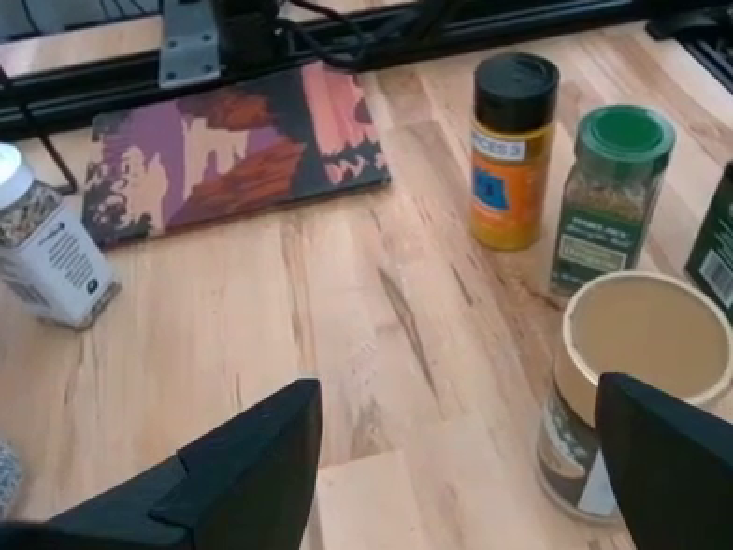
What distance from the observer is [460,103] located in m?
0.49

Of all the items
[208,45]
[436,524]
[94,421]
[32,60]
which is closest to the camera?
[436,524]

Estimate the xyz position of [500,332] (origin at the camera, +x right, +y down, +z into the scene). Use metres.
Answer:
(0.076, 0.033, 0.339)

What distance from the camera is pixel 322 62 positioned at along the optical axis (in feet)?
1.70

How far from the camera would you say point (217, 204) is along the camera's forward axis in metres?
0.43

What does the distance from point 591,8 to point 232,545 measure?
582 mm

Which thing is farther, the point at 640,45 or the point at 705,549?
the point at 640,45

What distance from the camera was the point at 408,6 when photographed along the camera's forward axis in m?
0.57

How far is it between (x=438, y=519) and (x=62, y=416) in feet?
0.70

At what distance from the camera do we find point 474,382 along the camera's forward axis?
1.052ft

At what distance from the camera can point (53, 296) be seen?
0.36 m

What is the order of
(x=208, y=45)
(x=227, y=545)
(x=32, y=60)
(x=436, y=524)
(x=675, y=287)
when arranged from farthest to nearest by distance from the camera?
(x=32, y=60) > (x=208, y=45) > (x=436, y=524) > (x=675, y=287) > (x=227, y=545)

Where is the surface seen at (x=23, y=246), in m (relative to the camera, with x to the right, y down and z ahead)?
(-0.177, -0.015, 0.328)

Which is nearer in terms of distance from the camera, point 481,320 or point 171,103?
point 481,320

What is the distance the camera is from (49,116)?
52.1 centimetres

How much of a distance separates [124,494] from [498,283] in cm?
31.7

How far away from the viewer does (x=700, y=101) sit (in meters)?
0.45

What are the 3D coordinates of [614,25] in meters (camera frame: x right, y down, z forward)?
(0.226, -0.227, 0.542)

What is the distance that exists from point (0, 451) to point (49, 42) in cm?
48.6

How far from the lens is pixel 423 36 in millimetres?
524

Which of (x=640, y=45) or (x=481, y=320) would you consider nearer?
(x=481, y=320)
